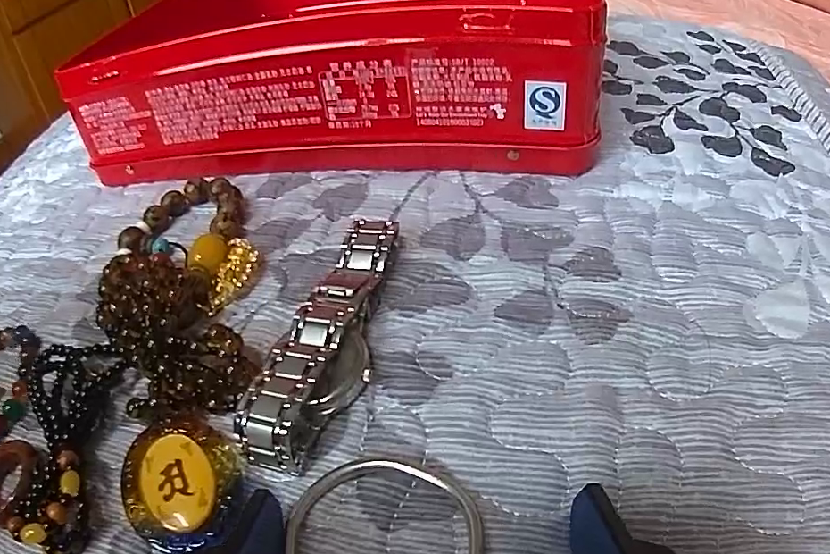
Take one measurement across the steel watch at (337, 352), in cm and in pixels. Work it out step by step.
Actual size ≈ 2.6 cm
Endpoints: (291, 323), (370, 373)
Apparent size = √((370 - 291)² + (373 - 323)²) = 93 px
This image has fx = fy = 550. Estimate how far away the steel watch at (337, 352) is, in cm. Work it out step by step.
Depth = focal length × actual size / apparent size = 550 × 2.6 / 93 = 15.4 cm
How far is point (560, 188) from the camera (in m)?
0.196
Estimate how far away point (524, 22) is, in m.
0.155
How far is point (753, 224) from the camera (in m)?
0.175
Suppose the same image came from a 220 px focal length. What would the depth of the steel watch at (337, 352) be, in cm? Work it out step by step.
Depth = focal length × actual size / apparent size = 220 × 2.6 / 93 = 6.2 cm
